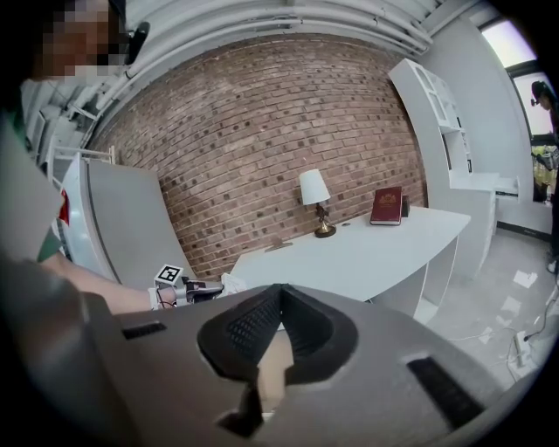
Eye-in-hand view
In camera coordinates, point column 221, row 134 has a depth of 72.8 cm.
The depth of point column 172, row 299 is 25.8 cm.
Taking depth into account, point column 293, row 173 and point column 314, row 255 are 51.1 cm apart.
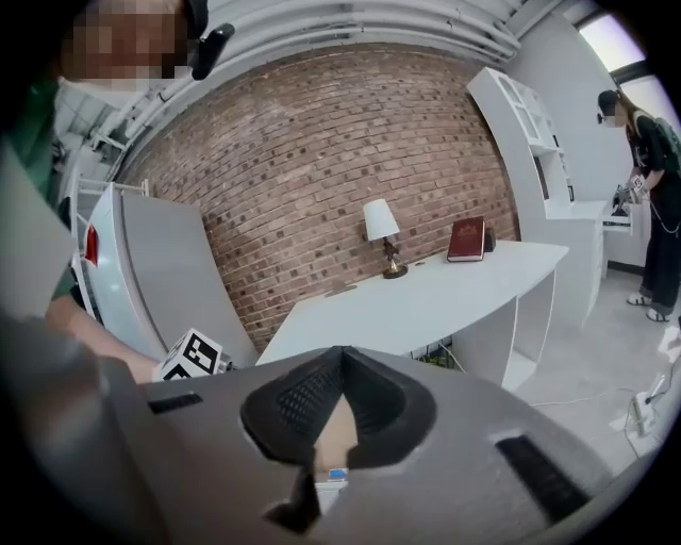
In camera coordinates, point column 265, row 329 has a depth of 94.3 cm.
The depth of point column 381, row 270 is 90.7 cm.
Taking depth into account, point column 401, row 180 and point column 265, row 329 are 123.3 cm apart.
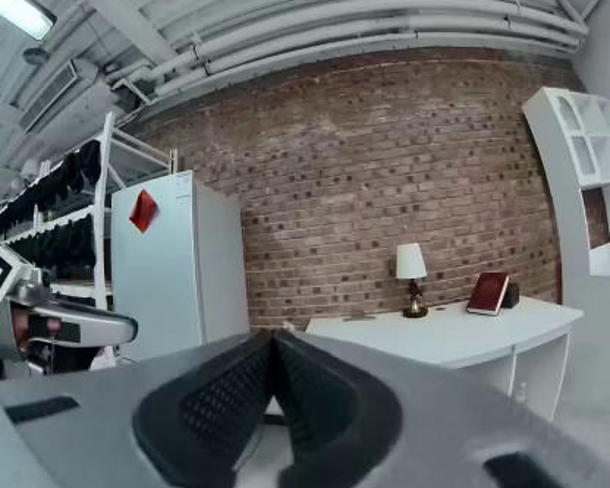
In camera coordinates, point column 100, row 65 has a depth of 109.2 cm.
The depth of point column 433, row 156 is 123.0 cm.
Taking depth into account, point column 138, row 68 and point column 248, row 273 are 183.2 cm apart.
